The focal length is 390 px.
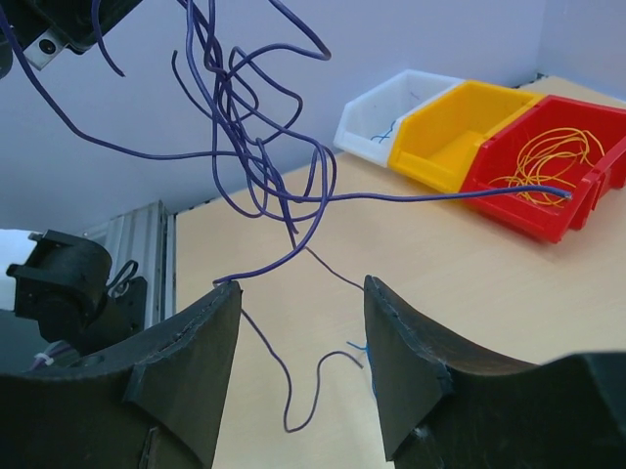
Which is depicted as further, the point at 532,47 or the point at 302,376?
the point at 532,47

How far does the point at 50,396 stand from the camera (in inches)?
1.79

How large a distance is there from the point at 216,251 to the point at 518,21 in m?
0.64

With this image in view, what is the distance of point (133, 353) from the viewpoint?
7.8cm

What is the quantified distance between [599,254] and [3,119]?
2.510 ft

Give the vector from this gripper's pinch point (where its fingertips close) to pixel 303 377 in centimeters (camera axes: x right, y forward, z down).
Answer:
(-0.5, 22.1, 11.5)

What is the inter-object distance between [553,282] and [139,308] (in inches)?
18.55

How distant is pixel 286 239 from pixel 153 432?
45.6 cm

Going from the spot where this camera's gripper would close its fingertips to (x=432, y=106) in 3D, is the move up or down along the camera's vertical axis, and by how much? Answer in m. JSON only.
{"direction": "up", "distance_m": 0.202}

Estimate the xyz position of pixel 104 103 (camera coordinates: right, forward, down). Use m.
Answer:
(-0.307, 0.557, -0.196)

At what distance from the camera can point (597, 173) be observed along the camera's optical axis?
0.37 m

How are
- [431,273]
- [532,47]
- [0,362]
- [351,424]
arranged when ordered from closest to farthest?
1. [351,424]
2. [431,273]
3. [0,362]
4. [532,47]

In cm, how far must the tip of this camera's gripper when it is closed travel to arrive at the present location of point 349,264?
31.8

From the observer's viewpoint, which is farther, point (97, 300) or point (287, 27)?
point (287, 27)

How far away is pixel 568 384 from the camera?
0.111ft

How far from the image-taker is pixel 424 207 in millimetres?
506

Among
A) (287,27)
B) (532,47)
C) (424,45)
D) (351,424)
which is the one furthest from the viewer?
(532,47)

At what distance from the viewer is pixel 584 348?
328mm

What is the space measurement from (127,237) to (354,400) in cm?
45.9

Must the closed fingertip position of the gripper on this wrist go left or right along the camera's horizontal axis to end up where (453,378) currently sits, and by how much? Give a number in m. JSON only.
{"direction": "right", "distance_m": 0.025}

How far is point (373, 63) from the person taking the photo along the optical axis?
24.76 inches

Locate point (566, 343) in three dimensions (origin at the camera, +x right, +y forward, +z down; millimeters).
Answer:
(220, 334, 93)

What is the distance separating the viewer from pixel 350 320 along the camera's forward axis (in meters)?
0.41

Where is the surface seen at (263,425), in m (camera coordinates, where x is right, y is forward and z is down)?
(-0.046, 0.345, 0.169)

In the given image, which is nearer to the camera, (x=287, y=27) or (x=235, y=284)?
(x=235, y=284)

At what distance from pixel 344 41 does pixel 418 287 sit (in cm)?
40.7

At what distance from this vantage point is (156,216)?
25.44 inches
